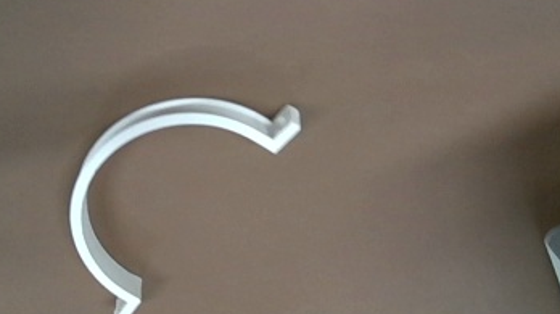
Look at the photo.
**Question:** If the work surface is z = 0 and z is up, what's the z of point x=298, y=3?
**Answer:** 0.0 inches

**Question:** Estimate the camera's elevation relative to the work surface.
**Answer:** 14.7 inches

